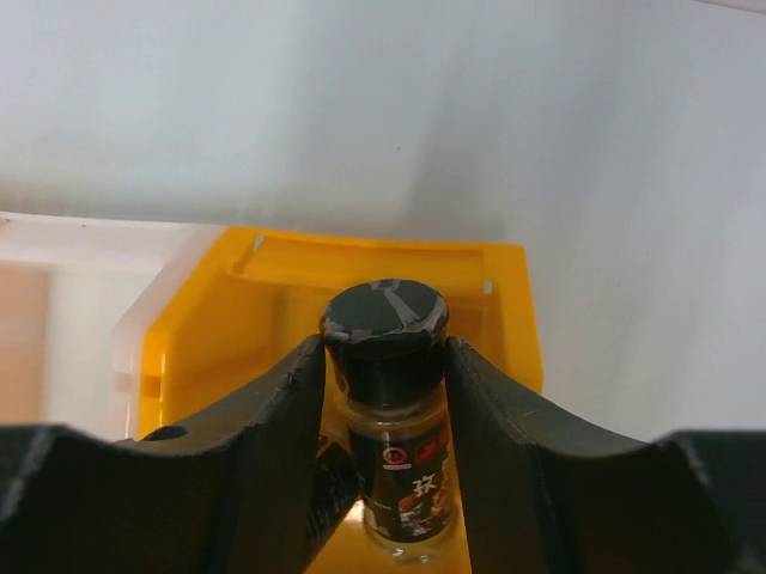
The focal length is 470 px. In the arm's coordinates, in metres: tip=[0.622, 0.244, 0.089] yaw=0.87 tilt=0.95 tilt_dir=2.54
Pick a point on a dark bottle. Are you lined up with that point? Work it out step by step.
Dark bottle: at (384, 328)
Going straight down, the gripper lands at: (384, 343)
Error right in the image ≈ 0.005 m
Error up in the image ≈ 0.005 m
Image right, in the arm's axes = (cos(yaw), sin(yaw)) = (cos(0.87), sin(0.87)) = (0.645, 0.764)
Image up, in the arm's axes = (-sin(yaw), cos(yaw)) = (-0.764, 0.645)
Move = error right · image right + error up · image up = 0.005 · (0.645, 0.764) + 0.005 · (-0.764, 0.645) = (-0.001, 0.007) m
Target = tip + move = (0.622, 0.244) + (-0.001, 0.007) = (0.621, 0.251) m
Distance to move = √((-0.001)² + 0.007²) = 0.007 m
Lined up (within 0.02 m)? 0.007 < 0.02, so yes
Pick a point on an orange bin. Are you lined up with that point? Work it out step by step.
Orange bin: at (259, 289)
Going straight down, the gripper lands at: (384, 343)
Error right in the image ≈ -0.065 m
Error up in the image ≈ 0.021 m
Image right, in the arm's axes = (cos(yaw), sin(yaw)) = (cos(0.87), sin(0.87)) = (0.645, 0.764)
Image up, in the arm's axes = (-sin(yaw), cos(yaw)) = (-0.764, 0.645)
Move = error right · image right + error up · image up = -0.065 · (0.645, 0.764) + 0.021 · (-0.764, 0.645) = (-0.058, -0.036) m
Target = tip + move = (0.622, 0.244) + (-0.058, -0.036) = (0.564, 0.208) m
Distance to move = √((-0.058)² + (-0.036)²) = 0.068 m
Lined up (within 0.02 m)? 0.068 ≥ 0.02, so no
